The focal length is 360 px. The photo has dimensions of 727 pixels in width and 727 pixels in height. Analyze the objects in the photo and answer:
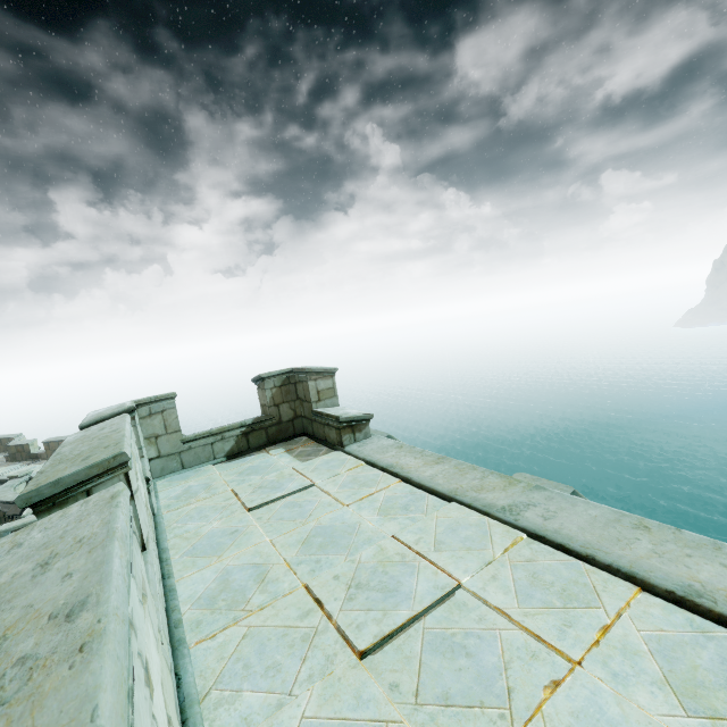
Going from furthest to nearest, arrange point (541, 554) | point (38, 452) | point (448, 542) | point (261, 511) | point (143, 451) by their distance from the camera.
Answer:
point (38, 452) → point (143, 451) → point (261, 511) → point (448, 542) → point (541, 554)

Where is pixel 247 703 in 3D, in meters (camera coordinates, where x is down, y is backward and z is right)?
(1.96, -2.09, -0.67)

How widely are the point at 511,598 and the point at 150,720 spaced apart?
7.56ft

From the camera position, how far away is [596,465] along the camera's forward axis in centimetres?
6650

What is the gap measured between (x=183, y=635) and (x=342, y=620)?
1.16 m

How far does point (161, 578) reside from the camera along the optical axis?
3293mm

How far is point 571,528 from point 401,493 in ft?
5.95

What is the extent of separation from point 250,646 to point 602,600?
2.39m

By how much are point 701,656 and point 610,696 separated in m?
0.62

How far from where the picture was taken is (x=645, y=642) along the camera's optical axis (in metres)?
2.11

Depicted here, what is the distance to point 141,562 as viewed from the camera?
186 centimetres

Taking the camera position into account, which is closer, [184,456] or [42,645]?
[42,645]

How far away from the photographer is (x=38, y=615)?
1041 millimetres

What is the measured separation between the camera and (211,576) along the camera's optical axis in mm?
3268

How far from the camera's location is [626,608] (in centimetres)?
234

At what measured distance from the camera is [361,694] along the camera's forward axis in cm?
202

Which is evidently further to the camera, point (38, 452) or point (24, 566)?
point (38, 452)

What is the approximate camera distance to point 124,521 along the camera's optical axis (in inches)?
61.5

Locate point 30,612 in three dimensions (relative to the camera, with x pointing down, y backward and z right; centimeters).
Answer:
(73, -106, -98)

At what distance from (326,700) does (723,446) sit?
8124 cm

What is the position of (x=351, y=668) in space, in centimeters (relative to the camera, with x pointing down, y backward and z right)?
(184, -219, -7)

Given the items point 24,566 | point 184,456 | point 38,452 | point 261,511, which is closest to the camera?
point 24,566

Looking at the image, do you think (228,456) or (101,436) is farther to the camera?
(228,456)
